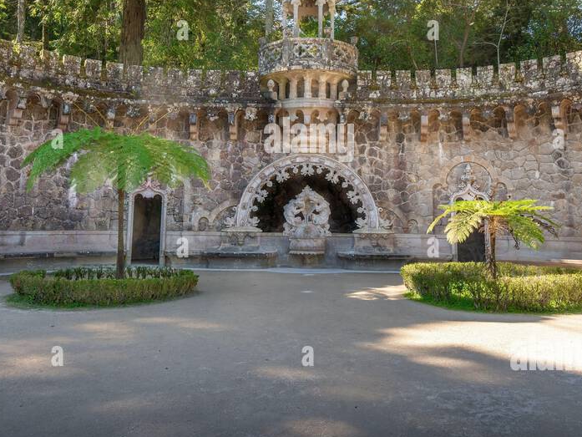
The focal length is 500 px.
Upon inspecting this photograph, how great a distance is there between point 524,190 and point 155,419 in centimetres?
1490

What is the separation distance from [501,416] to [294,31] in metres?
15.3

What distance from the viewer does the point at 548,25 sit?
18030 mm

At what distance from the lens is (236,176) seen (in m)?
17.6

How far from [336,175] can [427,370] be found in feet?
38.8

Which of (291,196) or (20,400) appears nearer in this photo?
(20,400)

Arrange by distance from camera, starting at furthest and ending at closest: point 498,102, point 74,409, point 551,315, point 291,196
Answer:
point 291,196 > point 498,102 > point 551,315 > point 74,409

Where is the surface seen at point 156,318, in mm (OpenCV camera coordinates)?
(-2347, 1727, 8988)

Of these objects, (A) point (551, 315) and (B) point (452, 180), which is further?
(B) point (452, 180)

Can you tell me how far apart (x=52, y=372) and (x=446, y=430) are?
4349 mm

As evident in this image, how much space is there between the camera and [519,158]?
16250 millimetres

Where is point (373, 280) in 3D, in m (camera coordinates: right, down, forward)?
(2.36, 1.71, 14.18)

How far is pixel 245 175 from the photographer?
57.7ft

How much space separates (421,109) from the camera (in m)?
16.7

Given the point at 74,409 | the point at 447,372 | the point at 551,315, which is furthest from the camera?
the point at 551,315

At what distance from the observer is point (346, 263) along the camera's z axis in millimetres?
16825

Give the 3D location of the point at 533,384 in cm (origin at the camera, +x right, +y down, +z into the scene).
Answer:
(265, 179, 546)

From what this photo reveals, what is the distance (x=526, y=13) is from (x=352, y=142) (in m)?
9.62

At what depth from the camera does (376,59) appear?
22.4 meters

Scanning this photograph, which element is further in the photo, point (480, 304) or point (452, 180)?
point (452, 180)

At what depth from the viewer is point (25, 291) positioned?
10.4 m

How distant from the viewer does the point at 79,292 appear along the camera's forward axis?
10130mm

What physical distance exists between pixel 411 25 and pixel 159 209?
43.8 ft
